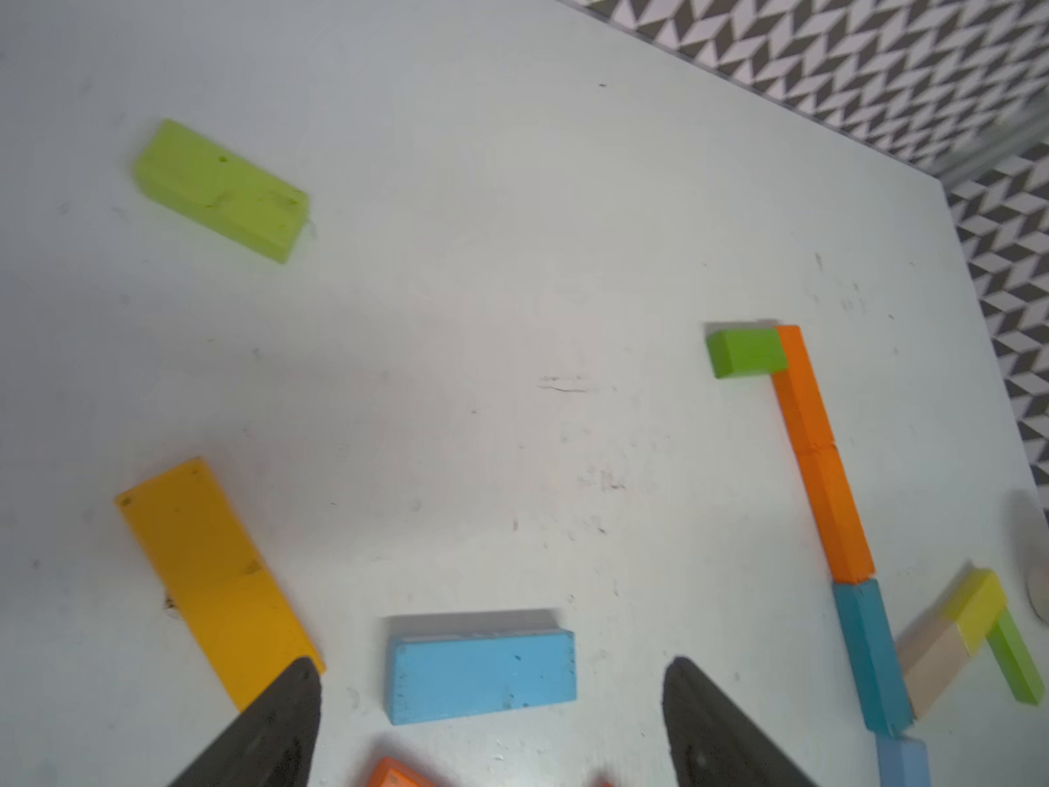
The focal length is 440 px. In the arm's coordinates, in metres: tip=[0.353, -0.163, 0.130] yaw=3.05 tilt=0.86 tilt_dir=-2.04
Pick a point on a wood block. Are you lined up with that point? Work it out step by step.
Wood block: at (204, 555)
Where the gripper would land if lowered vertically: (372, 622)
Error right in the picture: about -0.065 m
Error up in the picture: about 0.024 m
Picture right, in the arm's axes = (cos(yaw), sin(yaw)) = (cos(3.05), sin(3.05)) = (-0.996, 0.091)
Picture up, in the arm's axes = (-sin(yaw), cos(yaw)) = (-0.091, -0.996)
Move = error right * picture right + error up * picture up = -0.065 * (-0.996, 0.091) + 0.024 * (-0.091, -0.996) = (0.063, -0.030) m
New position = tip + move = (0.353, -0.163) + (0.063, -0.030) = (0.416, -0.193) m
Length of the move = sqrt(0.063^2 + (-0.030)^2) = 0.070 m
Lined up (within 0.02 m)? 0.070 >= 0.02, so no
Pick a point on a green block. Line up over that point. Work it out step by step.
Green block: at (191, 173)
Where the gripper would land if lowered vertically: (372, 622)
Error right in the picture: about -0.093 m
Error up in the picture: about 0.172 m
Picture right, in the arm's axes = (cos(yaw), sin(yaw)) = (cos(3.05), sin(3.05)) = (-0.996, 0.091)
Picture up, in the arm's axes = (-sin(yaw), cos(yaw)) = (-0.091, -0.996)
Move = error right * picture right + error up * picture up = -0.093 * (-0.996, 0.091) + 0.172 * (-0.091, -0.996) = (0.077, -0.180) m
New position = tip + move = (0.353, -0.163) + (0.077, -0.180) = (0.430, -0.343) m
Length of the move = sqrt(0.077^2 + (-0.180)^2) = 0.196 m
Lined up before the move (within 0.02 m)? 0.196 >= 0.02, so no
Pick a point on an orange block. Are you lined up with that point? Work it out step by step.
Orange block: at (847, 547)
Where the gripper would land if lowered vertically: (372, 622)
Error right in the picture: about 0.324 m
Error up in the picture: about 0.036 m
Picture right, in the arm's axes = (cos(yaw), sin(yaw)) = (cos(3.05), sin(3.05)) = (-0.996, 0.091)
Picture up, in the arm's axes = (-sin(yaw), cos(yaw)) = (-0.091, -0.996)
Move = error right * picture right + error up * picture up = 0.324 * (-0.996, 0.091) + 0.036 * (-0.091, -0.996) = (-0.326, -0.006) m
New position = tip + move = (0.353, -0.163) + (-0.326, -0.006) = (0.027, -0.169) m
Length of the move = sqrt((-0.326)^2 + (-0.006)^2) = 0.326 m
Lined up (within 0.02 m)? 0.326 >= 0.02, so no
